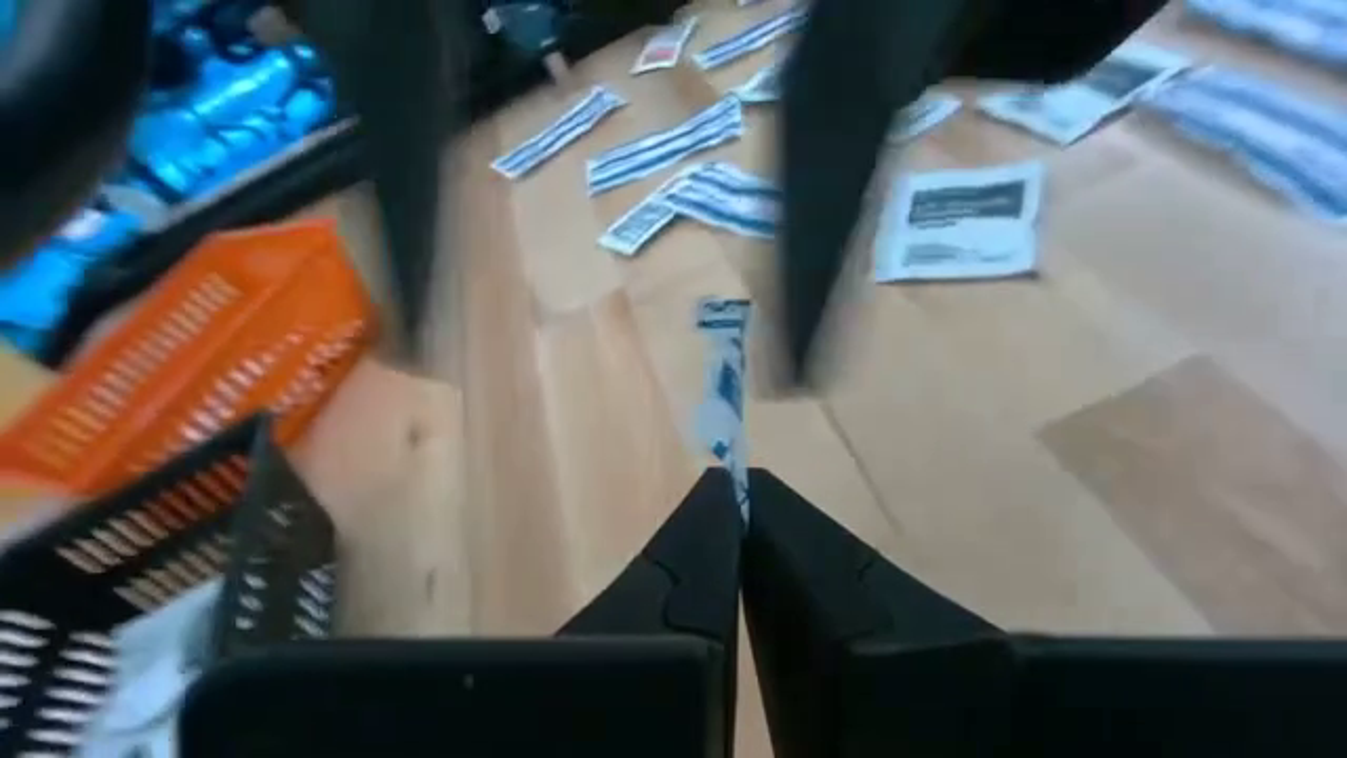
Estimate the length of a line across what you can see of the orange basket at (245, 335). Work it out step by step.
True size ≈ 13.7 cm
Edge pixels: (87, 493), (342, 249)
Size in the image = sqrt((342 - 87)^2 + (493 - 249)^2) = 353 px
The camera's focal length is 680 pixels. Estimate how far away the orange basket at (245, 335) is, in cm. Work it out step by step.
Depth = focal length * true size / size in the image = 680 * 13.7 / 353 = 26.4 cm
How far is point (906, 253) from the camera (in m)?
0.237
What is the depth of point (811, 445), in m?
0.201
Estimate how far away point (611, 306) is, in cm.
28.7
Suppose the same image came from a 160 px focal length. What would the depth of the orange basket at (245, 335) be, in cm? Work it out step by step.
Depth = focal length * true size / size in the image = 160 * 13.7 / 353 = 6.2 cm
